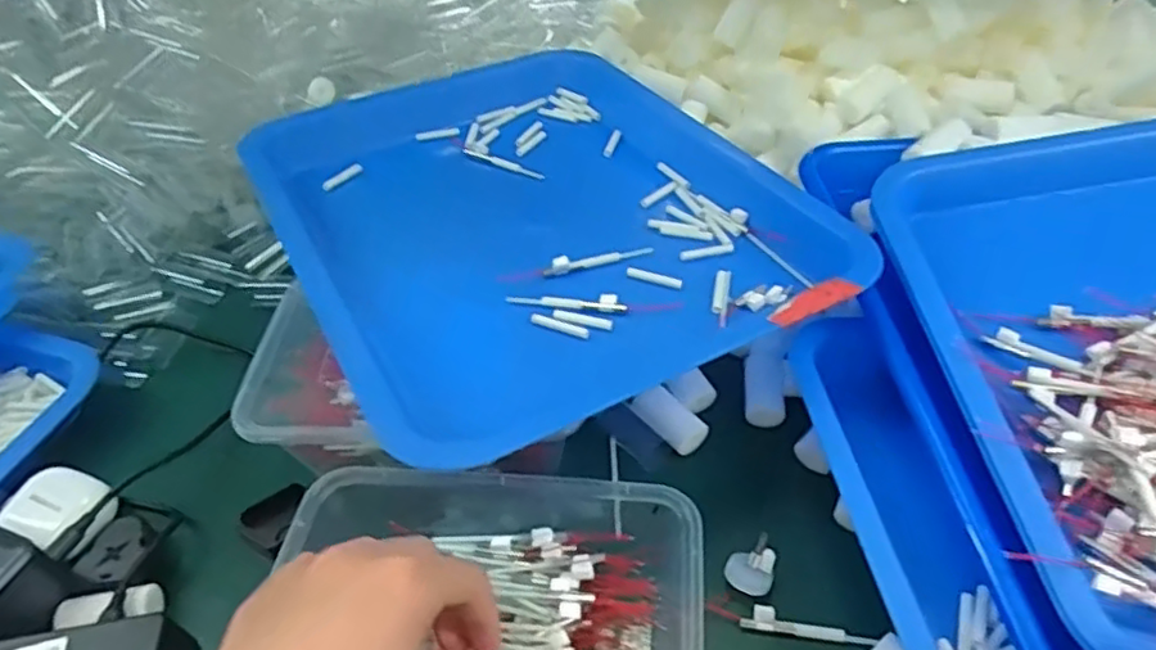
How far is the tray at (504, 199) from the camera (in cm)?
45.6
